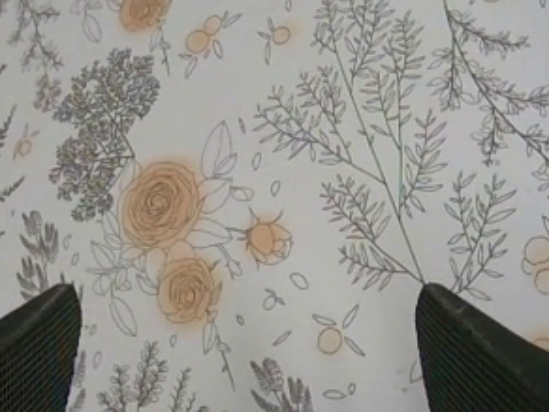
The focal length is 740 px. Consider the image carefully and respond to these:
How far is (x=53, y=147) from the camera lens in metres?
0.35

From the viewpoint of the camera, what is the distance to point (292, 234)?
0.28 m

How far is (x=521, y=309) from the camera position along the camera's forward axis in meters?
0.24

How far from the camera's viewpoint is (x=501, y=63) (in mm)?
269

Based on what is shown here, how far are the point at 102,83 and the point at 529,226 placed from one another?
0.21m

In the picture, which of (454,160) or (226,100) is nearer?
(454,160)

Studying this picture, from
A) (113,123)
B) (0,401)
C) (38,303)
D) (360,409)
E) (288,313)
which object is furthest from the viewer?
(113,123)

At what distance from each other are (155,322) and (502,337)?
20.0 cm

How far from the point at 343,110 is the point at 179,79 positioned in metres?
0.08

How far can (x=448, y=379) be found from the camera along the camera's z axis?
13.1 centimetres

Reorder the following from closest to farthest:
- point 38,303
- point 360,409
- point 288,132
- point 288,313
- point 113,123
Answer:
point 38,303
point 360,409
point 288,313
point 288,132
point 113,123

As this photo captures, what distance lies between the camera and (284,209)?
0.29 m

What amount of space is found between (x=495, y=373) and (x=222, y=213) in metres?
0.20

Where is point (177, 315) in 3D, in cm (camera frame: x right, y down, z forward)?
(-3.9, 4.3, 29.2)

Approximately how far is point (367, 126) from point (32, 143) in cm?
17.0

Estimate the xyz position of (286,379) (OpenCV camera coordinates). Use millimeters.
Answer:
(4, 62, 265)

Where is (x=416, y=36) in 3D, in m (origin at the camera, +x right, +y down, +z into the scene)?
(0.055, -0.065, 0.287)

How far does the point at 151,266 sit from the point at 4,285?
8.0cm

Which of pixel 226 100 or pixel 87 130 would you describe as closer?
pixel 226 100

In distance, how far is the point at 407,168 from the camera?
27.1cm

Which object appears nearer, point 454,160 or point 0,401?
point 0,401

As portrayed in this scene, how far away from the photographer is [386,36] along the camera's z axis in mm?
292

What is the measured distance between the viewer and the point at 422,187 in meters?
0.27
